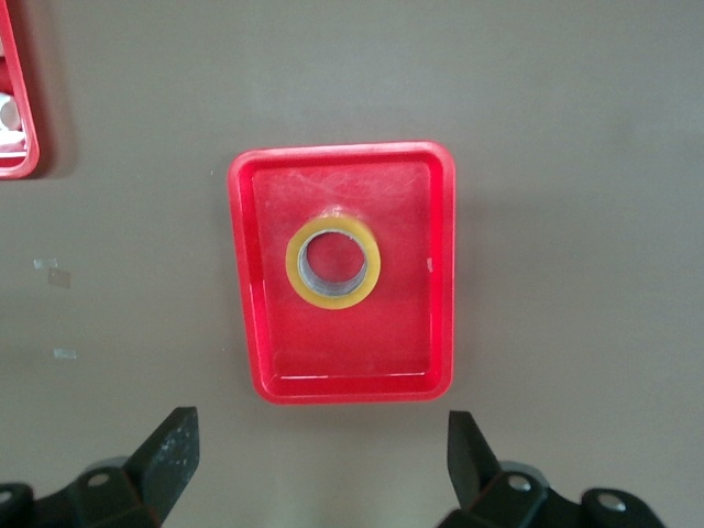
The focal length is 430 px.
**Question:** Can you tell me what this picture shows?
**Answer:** A roll of yellow tape sits in a red tray on a plain grey surface, with part of another red container at the upper left and two black gripper fingers at the bottom.

**Question:** How much distance separates the camera from the tray seen at (330, 347)? Reply in plain English.
**Answer:** That's 0.585 meters.

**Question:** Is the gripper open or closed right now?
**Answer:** The gripper is open, with its two fingers spread wide apart.

**Question:** Give me the width of the tray seen at (330, 347), please. Reply in plain English.
**Answer:** 0.269 meters or so.

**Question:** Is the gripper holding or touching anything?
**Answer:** No, there is nothing between its fingers and it doesn't appear to be touching anything.

